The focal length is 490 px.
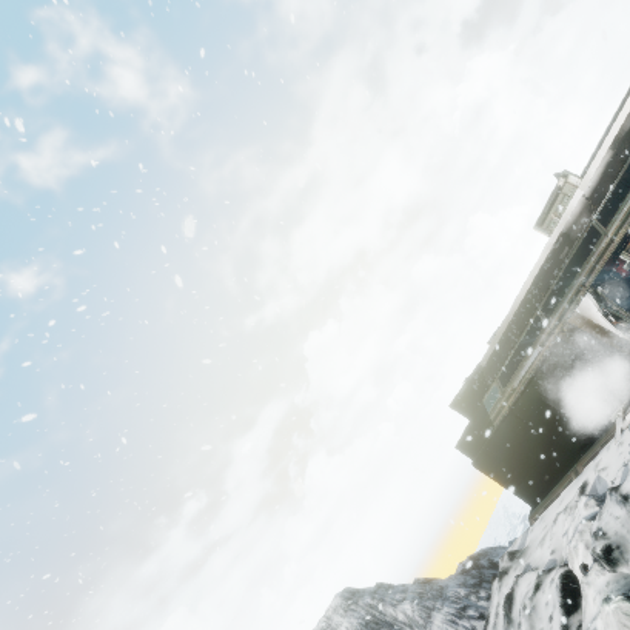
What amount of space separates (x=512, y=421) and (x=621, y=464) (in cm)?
476

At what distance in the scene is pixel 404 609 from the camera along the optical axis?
748 inches

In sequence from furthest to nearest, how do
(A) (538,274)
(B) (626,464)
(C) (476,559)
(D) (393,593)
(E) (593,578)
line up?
(C) (476,559), (D) (393,593), (A) (538,274), (B) (626,464), (E) (593,578)

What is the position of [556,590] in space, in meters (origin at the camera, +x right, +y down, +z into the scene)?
(6.19, 6.93, 12.22)

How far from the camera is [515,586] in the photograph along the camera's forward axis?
15.2 m

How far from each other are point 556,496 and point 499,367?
5022 mm

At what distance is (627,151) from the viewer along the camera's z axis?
13114mm

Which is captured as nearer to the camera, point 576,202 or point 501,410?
point 576,202

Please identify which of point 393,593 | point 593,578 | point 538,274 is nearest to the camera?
point 593,578

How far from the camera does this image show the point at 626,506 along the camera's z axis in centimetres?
1091

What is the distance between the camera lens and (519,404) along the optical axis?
1689 cm

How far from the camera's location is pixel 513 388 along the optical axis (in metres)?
17.3

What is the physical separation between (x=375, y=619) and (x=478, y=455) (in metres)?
7.34

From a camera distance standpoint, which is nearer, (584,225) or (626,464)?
(626,464)

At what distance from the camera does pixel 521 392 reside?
16603 millimetres

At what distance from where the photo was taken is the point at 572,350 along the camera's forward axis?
48.5 feet

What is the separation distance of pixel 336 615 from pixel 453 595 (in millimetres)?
4874

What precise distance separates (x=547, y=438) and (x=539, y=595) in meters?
5.37

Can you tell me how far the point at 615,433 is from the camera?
13998 mm

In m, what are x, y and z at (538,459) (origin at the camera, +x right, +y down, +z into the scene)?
(8.27, 5.25, 17.51)

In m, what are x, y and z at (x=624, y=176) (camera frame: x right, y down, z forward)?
(11.77, -5.25, 17.23)

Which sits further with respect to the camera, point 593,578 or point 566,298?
point 566,298

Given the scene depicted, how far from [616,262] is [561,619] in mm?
15280
